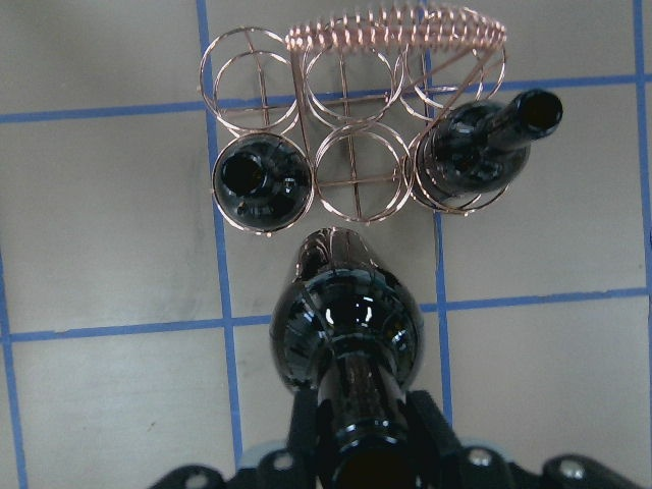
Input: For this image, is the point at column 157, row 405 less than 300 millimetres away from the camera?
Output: No.
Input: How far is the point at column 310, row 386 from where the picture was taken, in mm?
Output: Roughly 192 millimetres.
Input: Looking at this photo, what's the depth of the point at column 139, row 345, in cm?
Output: Roughly 51.7 centimetres.
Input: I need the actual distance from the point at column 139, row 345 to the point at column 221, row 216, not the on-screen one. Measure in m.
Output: Roughly 0.169 metres.
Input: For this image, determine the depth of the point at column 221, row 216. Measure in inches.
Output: Roughly 20.1 inches.
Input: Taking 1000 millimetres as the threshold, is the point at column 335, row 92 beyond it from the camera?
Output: No.
